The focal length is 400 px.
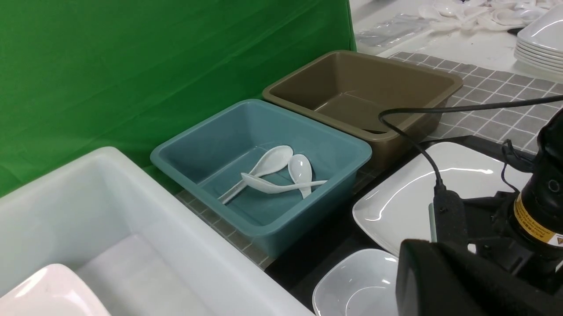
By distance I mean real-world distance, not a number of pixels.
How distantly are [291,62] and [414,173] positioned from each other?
336 mm

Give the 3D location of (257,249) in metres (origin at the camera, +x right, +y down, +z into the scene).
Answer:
(-0.035, 0.121, 0.552)

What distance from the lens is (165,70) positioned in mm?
627

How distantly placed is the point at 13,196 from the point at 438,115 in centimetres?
64.2

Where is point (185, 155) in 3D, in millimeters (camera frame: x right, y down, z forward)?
(-166, -13, 676)

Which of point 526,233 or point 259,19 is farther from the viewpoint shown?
point 259,19

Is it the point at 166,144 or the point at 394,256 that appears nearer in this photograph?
the point at 394,256

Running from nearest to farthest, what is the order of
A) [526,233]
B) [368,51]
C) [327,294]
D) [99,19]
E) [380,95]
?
[526,233]
[327,294]
[99,19]
[380,95]
[368,51]

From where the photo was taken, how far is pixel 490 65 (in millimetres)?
837

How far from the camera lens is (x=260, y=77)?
755 millimetres

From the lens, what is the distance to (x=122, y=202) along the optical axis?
1.903 ft

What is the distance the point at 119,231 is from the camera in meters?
0.613

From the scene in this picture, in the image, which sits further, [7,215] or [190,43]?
[190,43]

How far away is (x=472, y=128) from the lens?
68.1cm

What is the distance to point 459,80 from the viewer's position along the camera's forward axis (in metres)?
0.649

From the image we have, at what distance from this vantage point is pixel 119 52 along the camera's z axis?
572 mm

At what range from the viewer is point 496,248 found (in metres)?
0.367

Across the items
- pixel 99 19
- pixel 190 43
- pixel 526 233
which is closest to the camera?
pixel 526 233

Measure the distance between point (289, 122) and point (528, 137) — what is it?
38.2cm

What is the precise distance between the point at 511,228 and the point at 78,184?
20.83 inches

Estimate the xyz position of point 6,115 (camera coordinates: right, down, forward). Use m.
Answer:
(-0.355, -0.061, 0.511)

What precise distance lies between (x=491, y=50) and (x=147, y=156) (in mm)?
763

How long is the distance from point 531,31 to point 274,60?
1.688ft
